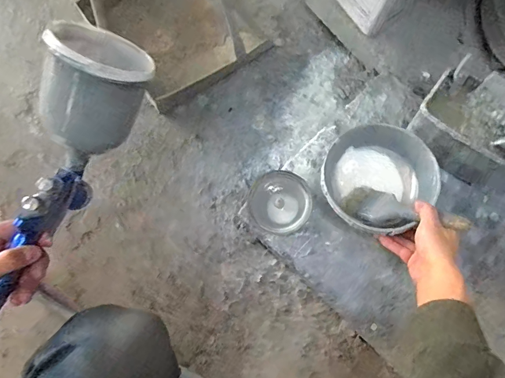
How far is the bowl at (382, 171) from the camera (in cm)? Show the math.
Opposite edges: (320, 179), (440, 179)
True span ≈ 18.8 cm
Span in pixels = 440 - 320 = 120 px
Focal length ≈ 360 px
Distance = focal length × true span / span in pixels = 360 × 18.8 / 120 = 56.4 cm
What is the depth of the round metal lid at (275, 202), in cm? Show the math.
Opposite edges: (245, 202), (312, 202)
True span ≈ 11.0 cm
Span in pixels = 312 - 245 = 67 px
Distance = focal length × true span / span in pixels = 360 × 11.0 / 67 = 59.1 cm
